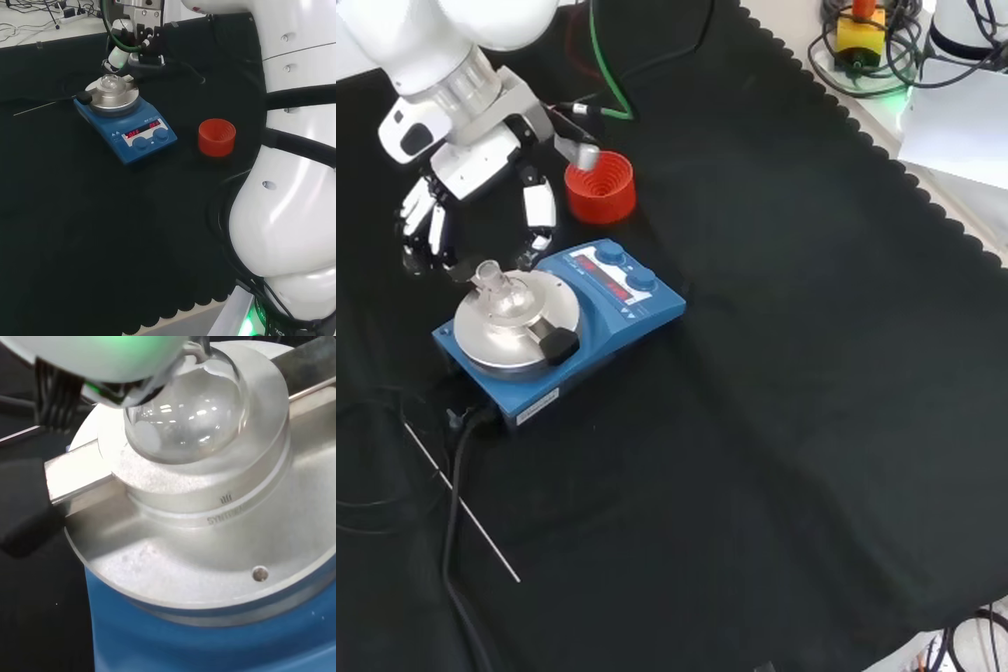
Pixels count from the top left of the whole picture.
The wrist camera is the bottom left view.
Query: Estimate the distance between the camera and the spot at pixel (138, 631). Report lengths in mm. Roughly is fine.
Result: 199mm.
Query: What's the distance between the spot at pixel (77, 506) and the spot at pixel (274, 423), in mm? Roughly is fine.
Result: 85mm.
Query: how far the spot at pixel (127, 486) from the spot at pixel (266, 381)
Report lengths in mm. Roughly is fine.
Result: 66mm.
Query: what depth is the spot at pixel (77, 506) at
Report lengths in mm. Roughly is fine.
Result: 179mm.
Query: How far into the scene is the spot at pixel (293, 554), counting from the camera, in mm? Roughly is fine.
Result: 159mm.
